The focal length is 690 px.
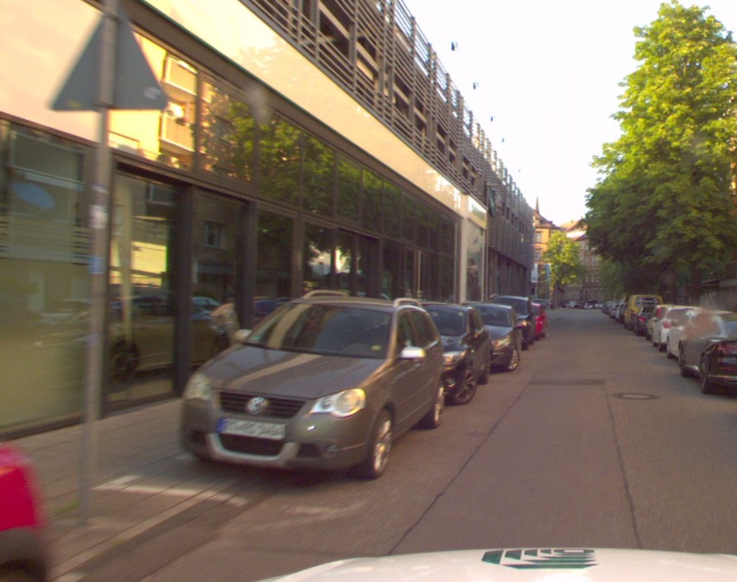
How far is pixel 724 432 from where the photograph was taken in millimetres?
7536

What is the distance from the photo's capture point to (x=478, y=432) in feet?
26.6

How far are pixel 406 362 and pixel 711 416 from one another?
15.5 feet

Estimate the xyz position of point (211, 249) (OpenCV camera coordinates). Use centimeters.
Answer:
(-799, -227, 4096)

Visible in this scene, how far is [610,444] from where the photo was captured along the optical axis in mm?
7037

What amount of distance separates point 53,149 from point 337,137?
1789cm

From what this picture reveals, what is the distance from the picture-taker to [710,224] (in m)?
29.2

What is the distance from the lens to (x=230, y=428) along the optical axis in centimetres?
571

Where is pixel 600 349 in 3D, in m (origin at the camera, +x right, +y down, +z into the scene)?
(7.57, 1.89, 21.23)

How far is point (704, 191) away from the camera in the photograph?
94.5ft

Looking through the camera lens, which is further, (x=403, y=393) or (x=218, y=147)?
(x=218, y=147)

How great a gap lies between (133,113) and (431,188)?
1862 cm

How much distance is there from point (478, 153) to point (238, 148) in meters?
12.4

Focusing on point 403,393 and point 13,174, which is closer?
point 403,393

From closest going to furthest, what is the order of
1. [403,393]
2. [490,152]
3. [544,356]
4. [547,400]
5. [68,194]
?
[403,393] < [547,400] < [544,356] < [68,194] < [490,152]

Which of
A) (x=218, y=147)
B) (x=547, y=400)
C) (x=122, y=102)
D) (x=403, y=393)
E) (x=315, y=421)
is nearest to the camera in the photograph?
(x=122, y=102)

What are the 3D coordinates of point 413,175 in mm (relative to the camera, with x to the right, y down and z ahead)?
(1525, -3408, 20765)

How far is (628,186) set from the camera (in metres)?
32.2

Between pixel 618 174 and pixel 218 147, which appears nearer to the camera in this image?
pixel 618 174

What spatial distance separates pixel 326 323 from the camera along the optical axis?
7789mm

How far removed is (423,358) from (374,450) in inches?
43.1

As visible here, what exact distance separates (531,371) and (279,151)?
2811cm

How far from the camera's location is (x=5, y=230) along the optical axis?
1077 inches
